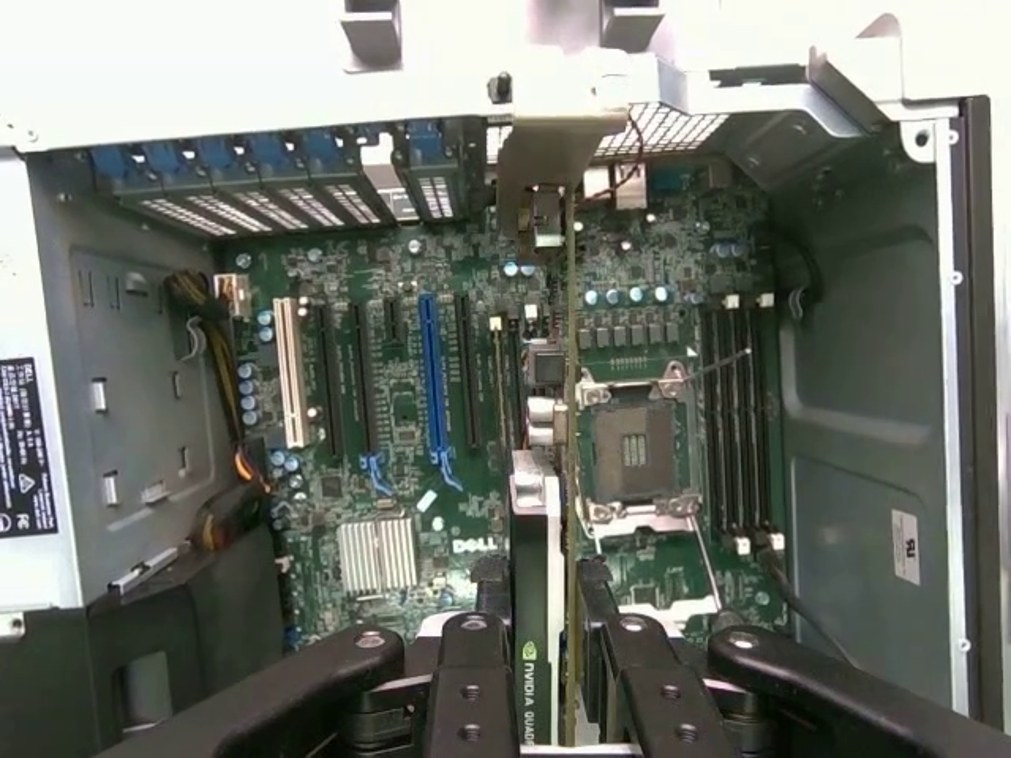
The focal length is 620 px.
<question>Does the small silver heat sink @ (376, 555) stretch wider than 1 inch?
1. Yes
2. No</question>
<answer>1. Yes</answer>
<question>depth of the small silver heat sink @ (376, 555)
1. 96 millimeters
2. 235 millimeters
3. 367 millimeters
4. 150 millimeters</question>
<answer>3. 367 millimeters</answer>
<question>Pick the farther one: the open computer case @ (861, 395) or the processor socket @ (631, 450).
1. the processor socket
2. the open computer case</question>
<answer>1. the processor socket</answer>
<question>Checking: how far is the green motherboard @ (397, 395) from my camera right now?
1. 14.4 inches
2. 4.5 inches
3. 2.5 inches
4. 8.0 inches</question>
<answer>1. 14.4 inches</answer>
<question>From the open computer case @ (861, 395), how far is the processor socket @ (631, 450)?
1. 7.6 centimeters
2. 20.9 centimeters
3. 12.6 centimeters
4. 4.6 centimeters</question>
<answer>3. 12.6 centimeters</answer>
